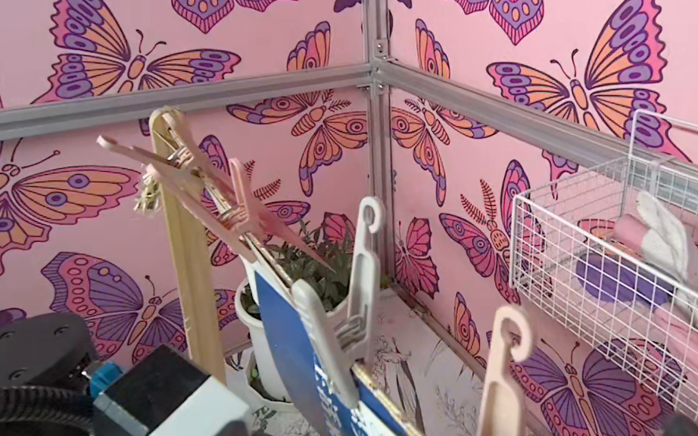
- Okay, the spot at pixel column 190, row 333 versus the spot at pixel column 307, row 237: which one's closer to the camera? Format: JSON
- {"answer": "spot at pixel column 190, row 333"}
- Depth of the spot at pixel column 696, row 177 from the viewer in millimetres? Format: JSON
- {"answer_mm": 388}
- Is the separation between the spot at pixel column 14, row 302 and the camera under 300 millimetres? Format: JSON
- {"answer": false}
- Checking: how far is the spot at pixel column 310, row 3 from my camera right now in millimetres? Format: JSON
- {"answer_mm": 805}
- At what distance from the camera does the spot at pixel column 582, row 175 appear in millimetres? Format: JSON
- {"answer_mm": 543}
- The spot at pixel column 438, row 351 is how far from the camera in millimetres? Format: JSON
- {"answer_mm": 844}
